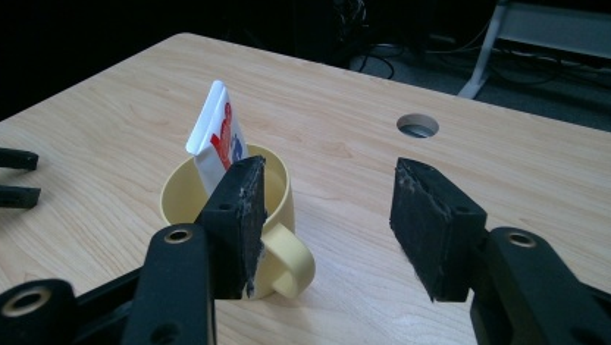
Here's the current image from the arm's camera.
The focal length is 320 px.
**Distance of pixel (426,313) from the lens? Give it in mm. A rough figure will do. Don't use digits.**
two hundred thirty-nine millimetres

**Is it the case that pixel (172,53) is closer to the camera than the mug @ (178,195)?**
no

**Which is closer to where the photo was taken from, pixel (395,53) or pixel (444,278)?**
pixel (444,278)

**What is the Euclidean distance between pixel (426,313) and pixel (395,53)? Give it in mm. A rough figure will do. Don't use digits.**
one thousand eight hundred eighty-three millimetres

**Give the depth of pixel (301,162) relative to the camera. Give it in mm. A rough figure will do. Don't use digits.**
three hundred sixty-five millimetres

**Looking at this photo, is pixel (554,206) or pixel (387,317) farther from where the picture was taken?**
pixel (554,206)

